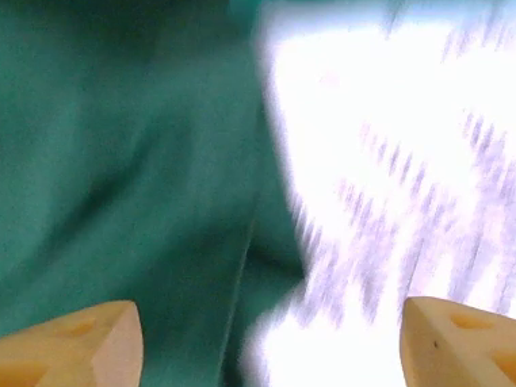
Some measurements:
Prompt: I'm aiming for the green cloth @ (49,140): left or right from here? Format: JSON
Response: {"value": "left"}

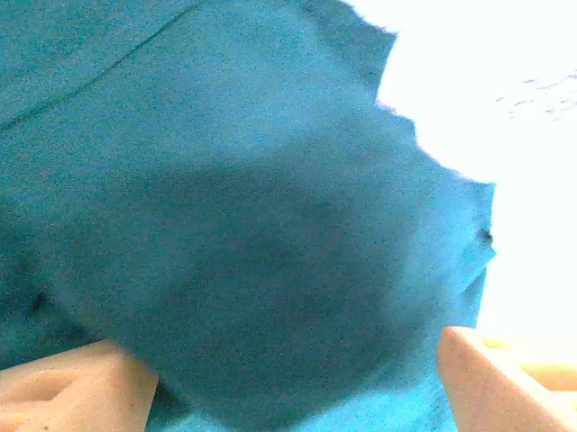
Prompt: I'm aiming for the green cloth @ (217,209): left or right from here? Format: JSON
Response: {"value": "left"}

